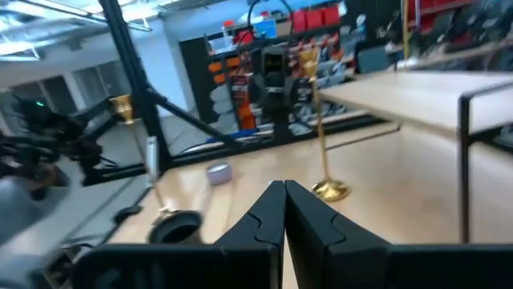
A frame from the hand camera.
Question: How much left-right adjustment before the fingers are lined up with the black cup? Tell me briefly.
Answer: Estimate: 0.057 meters to the left.

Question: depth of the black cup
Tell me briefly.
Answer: The camera is 0.151 meters from the black cup.

